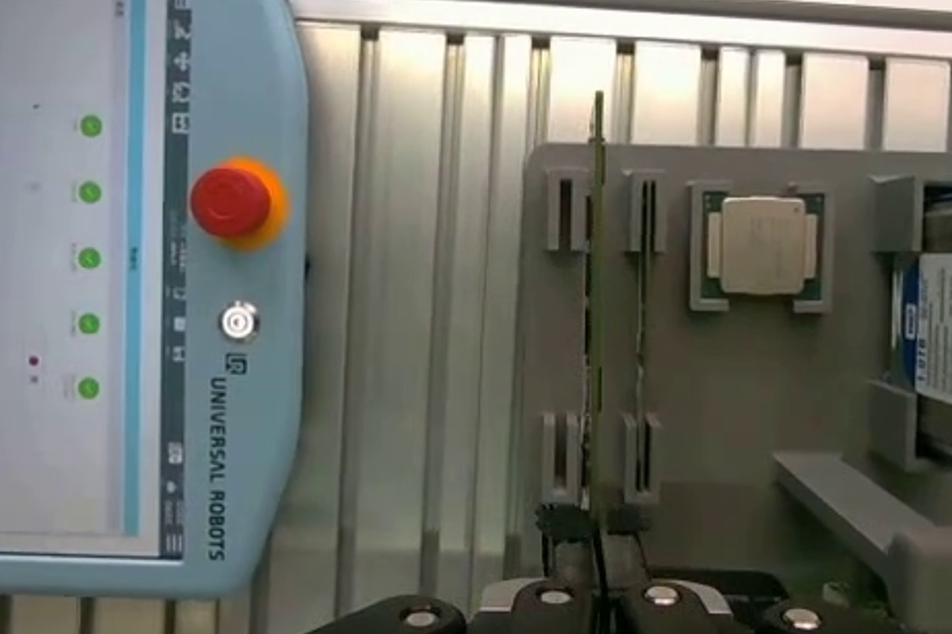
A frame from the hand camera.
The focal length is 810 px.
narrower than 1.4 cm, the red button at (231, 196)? Nope.
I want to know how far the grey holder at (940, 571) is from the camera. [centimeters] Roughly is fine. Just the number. 24
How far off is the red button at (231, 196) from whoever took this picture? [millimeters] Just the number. 319
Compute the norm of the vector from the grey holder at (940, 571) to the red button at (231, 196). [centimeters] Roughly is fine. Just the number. 28
